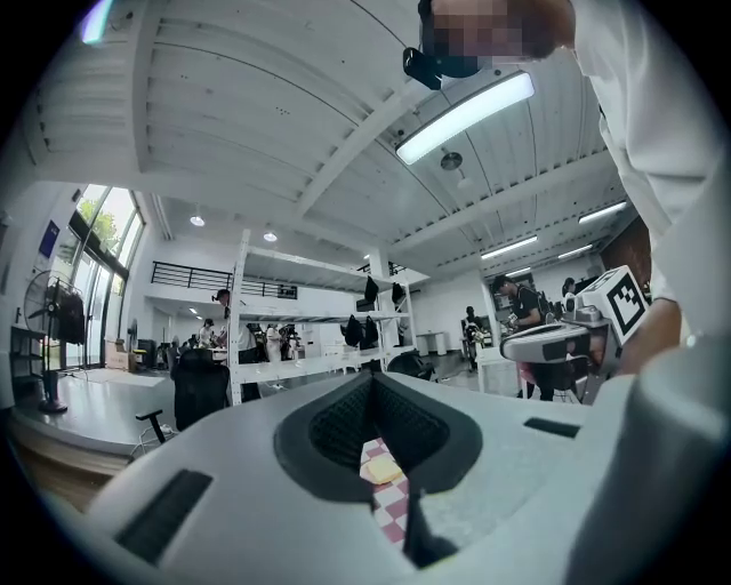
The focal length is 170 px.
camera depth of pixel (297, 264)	52 inches
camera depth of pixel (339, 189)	71 inches
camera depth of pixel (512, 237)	121 inches
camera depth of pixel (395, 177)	67 inches
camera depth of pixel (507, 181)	65 inches
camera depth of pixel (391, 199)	80 inches
